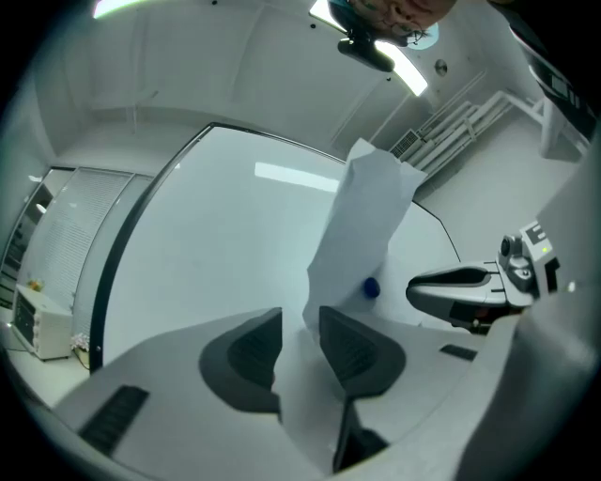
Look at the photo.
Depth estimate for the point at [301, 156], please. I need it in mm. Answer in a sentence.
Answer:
The distance from the camera to the point at [301, 156] is 295 mm.
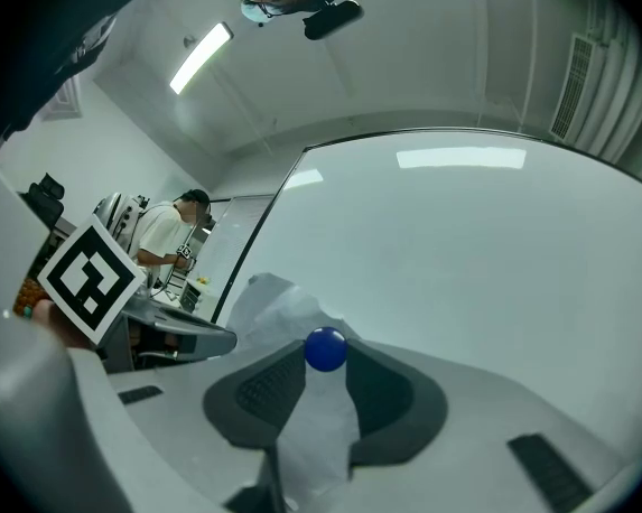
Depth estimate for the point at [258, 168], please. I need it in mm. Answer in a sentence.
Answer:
The distance from the camera to the point at [258, 168] is 2524 mm.
